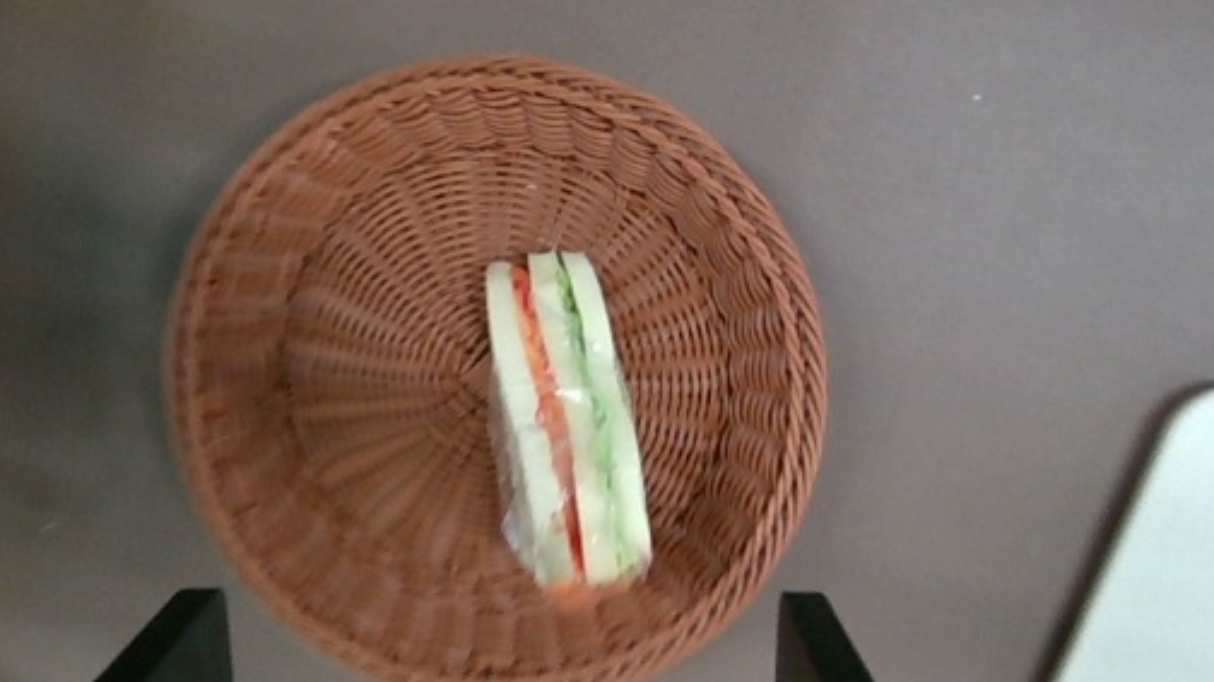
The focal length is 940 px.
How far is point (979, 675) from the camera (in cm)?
47.2
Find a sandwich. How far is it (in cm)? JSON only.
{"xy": [564, 437], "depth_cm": 36.7}
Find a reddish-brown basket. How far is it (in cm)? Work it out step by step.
Location: (328, 319)
Endpoints: (169, 381), (824, 381)
Size in pixels = 824 − 169 = 655 px
Real size ≈ 29.3 cm
Distance from the camera = focal length × real size ÷ size in pixels = 940 × 29.3 ÷ 655 = 42.0 cm
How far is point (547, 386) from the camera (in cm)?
37.9
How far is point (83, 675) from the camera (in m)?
0.508
